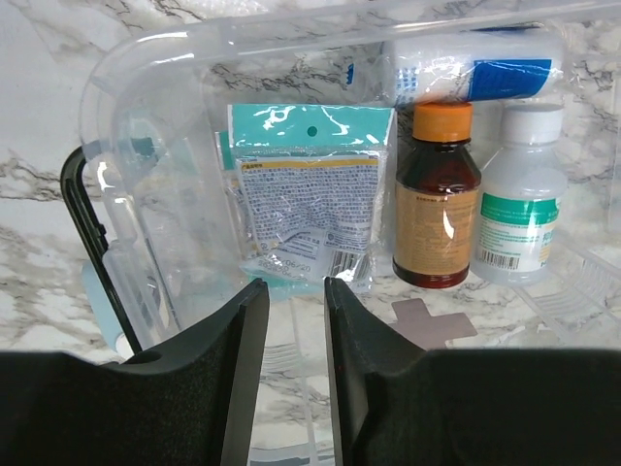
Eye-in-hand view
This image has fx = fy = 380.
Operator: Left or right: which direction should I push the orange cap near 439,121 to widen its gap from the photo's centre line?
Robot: Right
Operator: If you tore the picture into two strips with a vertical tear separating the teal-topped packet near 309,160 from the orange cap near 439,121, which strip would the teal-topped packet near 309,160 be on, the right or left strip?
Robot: Left
